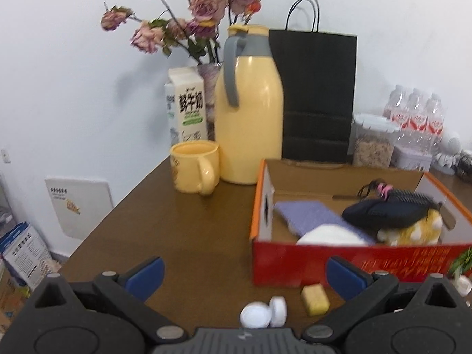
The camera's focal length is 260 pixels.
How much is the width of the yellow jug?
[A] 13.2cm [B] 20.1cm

[A] 13.2cm

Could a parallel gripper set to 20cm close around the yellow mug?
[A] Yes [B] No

[A] Yes

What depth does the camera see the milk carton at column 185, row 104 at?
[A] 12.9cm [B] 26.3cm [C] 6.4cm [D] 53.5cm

[D] 53.5cm

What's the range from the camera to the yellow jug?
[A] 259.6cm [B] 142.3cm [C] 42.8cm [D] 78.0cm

[C] 42.8cm

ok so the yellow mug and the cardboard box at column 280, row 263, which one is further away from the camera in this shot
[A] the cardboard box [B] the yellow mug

[B] the yellow mug

